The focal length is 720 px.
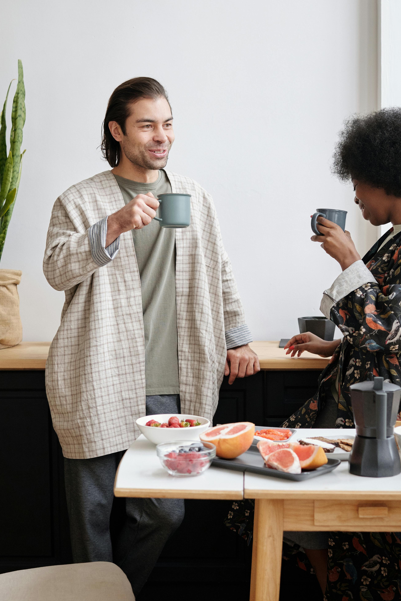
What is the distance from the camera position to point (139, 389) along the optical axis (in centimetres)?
233

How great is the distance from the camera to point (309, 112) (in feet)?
9.73

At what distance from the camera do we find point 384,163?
82.2 inches

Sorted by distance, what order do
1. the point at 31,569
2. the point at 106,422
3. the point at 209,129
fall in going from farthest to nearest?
the point at 209,129, the point at 106,422, the point at 31,569

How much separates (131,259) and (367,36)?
1.43m

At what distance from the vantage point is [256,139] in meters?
2.98

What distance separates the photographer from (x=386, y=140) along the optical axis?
212 centimetres

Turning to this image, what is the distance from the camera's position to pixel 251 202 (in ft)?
9.82

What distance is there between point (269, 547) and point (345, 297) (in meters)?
0.74

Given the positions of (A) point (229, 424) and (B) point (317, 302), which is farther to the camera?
(B) point (317, 302)

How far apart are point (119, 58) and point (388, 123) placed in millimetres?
1295

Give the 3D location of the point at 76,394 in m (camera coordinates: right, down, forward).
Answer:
(-0.39, 0.30, 2.28)

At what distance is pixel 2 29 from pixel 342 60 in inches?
55.0

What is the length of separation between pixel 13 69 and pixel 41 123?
9.9 inches

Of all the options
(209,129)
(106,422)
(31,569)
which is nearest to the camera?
(31,569)

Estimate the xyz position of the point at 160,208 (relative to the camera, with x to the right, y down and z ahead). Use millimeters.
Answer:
(-112, -255, 2021)

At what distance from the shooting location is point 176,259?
2400 millimetres

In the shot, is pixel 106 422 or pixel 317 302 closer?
pixel 106 422

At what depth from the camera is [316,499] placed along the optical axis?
55.1 inches

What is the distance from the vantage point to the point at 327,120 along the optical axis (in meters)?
2.96

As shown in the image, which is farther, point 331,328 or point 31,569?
point 331,328

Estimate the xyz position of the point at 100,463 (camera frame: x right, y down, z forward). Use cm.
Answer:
(-32, 53, 233)

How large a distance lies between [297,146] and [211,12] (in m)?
0.64
